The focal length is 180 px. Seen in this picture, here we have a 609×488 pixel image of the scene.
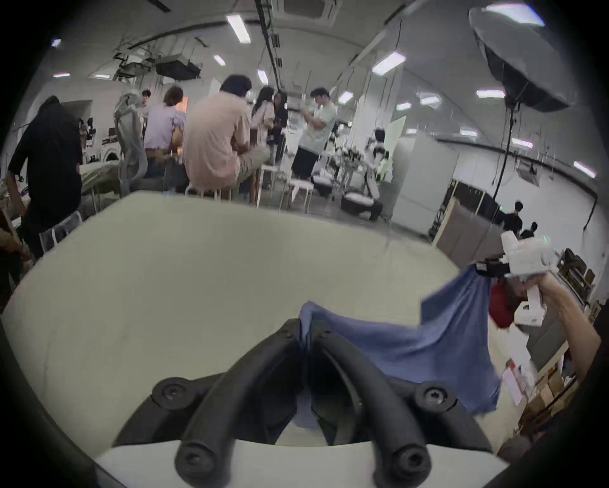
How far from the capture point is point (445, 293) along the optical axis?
1.374ft

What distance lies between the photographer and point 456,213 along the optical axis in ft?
3.001

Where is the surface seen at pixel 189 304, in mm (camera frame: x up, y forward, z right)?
(-121, 307, -236)

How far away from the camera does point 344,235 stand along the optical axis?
82.3 centimetres

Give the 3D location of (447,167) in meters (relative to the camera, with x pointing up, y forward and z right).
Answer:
(1.399, 2.427, 2.586)

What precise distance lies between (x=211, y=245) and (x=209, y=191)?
74.1 cm

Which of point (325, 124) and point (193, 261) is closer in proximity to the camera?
point (193, 261)

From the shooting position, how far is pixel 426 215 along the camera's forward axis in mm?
2915

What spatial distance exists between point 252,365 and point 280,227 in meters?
0.672

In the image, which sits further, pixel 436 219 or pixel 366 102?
pixel 366 102

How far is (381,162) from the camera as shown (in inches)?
101.95

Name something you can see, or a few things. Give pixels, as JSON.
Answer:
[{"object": "cloth", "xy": [411, 346]}]

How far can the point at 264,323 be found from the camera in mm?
328

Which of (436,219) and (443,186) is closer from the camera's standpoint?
(443,186)

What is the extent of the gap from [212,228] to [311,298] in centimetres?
42.1

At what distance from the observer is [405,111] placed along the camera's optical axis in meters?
4.788

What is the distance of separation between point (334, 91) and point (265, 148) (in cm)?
644.4

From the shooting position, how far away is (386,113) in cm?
430.9
